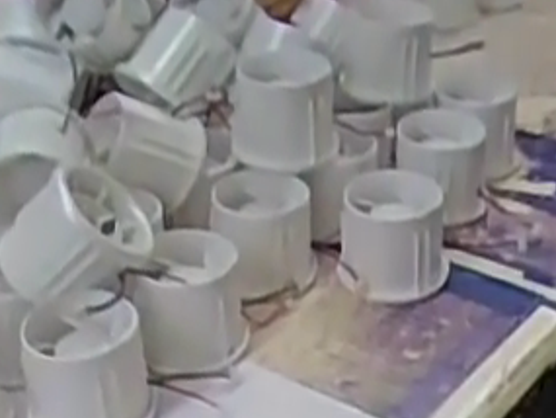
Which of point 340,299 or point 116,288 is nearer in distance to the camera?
point 116,288

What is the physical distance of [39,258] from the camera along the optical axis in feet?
1.678

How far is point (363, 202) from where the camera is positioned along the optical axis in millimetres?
594

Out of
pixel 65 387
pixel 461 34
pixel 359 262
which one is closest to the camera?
pixel 65 387

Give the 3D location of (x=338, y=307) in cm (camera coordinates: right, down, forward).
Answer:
(3.1, 5.1, 59.3)

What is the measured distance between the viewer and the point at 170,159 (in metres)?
0.608

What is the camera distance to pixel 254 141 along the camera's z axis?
0.616 metres

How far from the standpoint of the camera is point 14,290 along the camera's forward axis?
52.5 cm

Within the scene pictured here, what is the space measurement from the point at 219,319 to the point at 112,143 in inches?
4.85

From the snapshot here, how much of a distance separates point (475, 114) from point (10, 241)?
292mm

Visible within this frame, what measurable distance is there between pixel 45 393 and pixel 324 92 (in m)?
0.223

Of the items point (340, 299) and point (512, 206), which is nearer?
point (340, 299)

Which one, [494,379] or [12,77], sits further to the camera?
[12,77]

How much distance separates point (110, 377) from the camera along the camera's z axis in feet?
1.638

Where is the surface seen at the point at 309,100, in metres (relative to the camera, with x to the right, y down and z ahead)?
(0.017, -0.058, 0.612)

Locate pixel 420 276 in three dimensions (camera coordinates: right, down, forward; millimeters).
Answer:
(74, 35, 594)

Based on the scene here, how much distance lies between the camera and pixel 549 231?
0.649m

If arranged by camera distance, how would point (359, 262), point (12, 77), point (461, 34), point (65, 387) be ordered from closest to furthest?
point (65, 387), point (359, 262), point (12, 77), point (461, 34)

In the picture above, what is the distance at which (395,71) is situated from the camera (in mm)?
782

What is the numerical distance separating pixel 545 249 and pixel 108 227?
24.8cm

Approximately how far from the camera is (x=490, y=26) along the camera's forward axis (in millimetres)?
958

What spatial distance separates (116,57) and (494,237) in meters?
0.239

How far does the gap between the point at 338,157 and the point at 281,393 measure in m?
0.158
